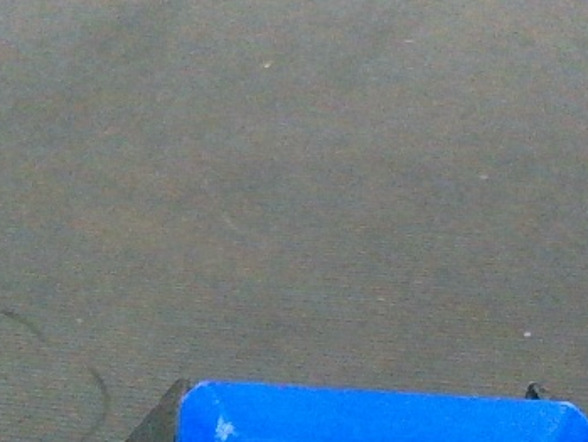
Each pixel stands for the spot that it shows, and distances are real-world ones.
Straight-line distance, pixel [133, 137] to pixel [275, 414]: 39.4 cm.
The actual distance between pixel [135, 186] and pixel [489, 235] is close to 20.8 cm.
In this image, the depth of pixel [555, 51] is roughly 46.2 cm.
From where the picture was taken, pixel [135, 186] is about 41.1 cm away.
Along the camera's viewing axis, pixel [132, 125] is 45.3 cm out.
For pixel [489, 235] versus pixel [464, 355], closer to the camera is pixel [464, 355].
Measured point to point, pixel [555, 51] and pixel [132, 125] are 29.1 cm apart.
